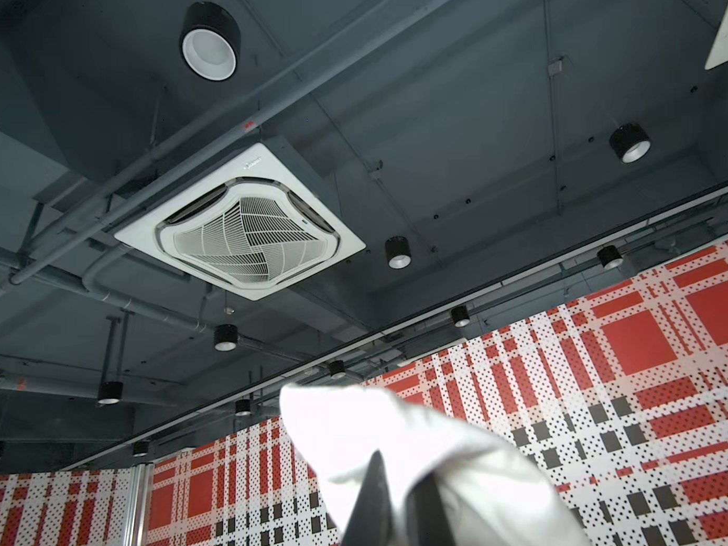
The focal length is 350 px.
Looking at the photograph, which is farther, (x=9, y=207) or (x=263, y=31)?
(x=9, y=207)

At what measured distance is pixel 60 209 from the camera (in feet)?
6.716

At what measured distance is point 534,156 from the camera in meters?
3.035

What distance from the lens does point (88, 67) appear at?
2.055 meters

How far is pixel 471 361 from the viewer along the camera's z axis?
555 mm

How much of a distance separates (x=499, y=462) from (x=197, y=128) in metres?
1.910

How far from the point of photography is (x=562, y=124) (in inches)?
109.86

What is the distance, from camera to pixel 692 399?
401 millimetres

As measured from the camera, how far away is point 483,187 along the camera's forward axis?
3256 mm

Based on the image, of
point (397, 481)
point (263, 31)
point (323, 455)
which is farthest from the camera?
point (263, 31)

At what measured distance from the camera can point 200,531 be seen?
0.715 metres

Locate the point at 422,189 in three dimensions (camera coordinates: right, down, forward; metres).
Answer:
(0.554, -0.708, 3.173)

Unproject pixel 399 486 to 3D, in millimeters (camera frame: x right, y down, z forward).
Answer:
(8, 43, 76)

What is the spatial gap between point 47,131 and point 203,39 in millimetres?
1216

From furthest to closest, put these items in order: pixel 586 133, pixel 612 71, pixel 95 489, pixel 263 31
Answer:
1. pixel 586 133
2. pixel 612 71
3. pixel 263 31
4. pixel 95 489

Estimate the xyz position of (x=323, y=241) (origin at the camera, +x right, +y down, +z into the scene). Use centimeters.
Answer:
(-22.9, -17.8, 215.9)

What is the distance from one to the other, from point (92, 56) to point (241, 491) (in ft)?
7.491

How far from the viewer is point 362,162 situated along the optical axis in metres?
2.812

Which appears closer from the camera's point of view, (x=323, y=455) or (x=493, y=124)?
(x=323, y=455)

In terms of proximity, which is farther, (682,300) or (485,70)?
(485,70)

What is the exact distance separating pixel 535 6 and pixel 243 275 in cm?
237.0

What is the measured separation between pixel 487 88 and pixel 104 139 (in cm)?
238.5

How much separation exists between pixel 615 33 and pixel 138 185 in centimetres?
311.1
